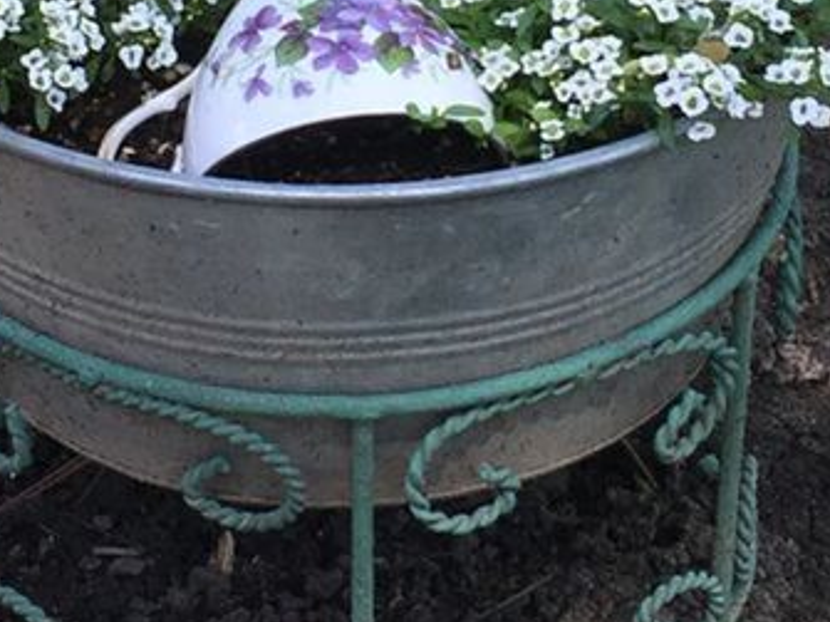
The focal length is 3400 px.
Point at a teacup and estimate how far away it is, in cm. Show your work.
Location: (318, 50)
Edges: (105, 140), (437, 21)
Apparent size = √((437 - 105)² + (140 - 21)²) = 353 px
Actual size ≈ 11.4 cm
Distance from the camera = focal length · actual size / apparent size = 3400 · 11.4 / 353 = 109.8 cm
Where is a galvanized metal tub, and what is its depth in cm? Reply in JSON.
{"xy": [318, 283], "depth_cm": 106.6}
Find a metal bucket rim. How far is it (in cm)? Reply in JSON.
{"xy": [204, 182], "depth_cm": 104.5}
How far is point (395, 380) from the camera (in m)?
1.096
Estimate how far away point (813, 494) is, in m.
1.380
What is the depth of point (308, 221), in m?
1.047
